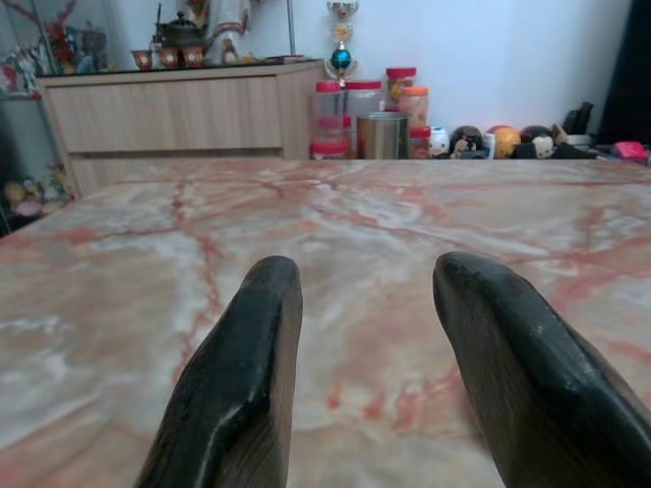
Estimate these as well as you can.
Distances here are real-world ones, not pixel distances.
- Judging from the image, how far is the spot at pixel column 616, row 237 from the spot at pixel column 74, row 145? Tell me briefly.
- About 1092mm, straight-line.
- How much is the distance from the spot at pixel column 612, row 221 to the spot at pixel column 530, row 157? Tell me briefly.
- Roughly 853mm in a straight line.
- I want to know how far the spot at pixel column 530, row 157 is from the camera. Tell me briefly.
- 1227mm or so.
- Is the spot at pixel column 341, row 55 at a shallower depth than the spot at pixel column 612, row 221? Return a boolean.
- false
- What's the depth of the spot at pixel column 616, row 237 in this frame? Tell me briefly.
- Around 421mm.
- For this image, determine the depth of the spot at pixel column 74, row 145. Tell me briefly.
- That's 986mm.
